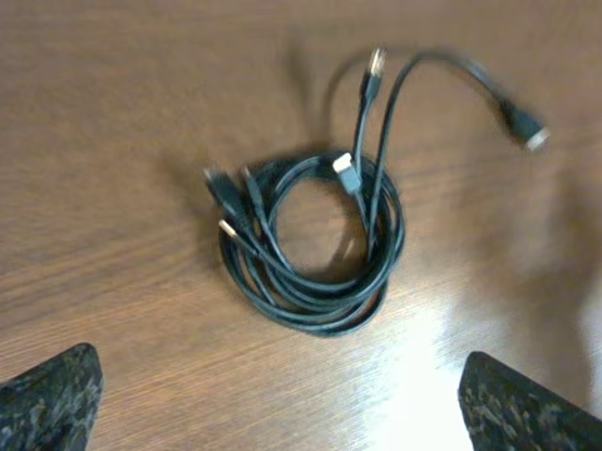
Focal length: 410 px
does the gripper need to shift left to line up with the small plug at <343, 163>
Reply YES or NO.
NO
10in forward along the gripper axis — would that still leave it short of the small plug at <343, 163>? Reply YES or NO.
NO
